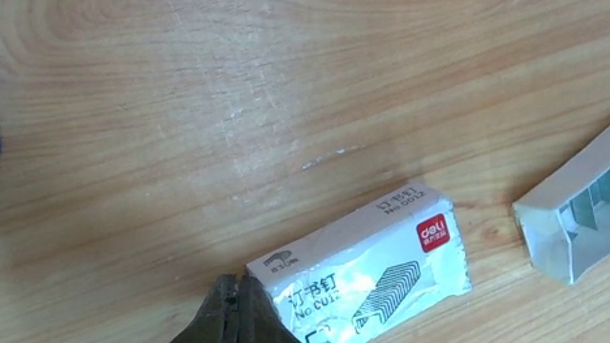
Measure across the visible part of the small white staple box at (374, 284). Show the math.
Real size ≈ 3.2 cm
Edge pixels: (340, 219), (396, 324)
Size in pixels = sqrt((396 - 340)^2 + (324 - 219)^2) = 119 px
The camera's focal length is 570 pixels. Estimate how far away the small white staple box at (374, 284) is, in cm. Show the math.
Distance = focal length * real size / size in pixels = 570 * 3.2 / 119 = 15.3 cm
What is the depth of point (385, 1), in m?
0.141
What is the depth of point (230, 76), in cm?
13.5
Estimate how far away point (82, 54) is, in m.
0.122
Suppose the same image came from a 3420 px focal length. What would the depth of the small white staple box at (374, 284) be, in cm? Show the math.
Distance = focal length * real size / size in pixels = 3420 * 3.2 / 119 = 92.0 cm
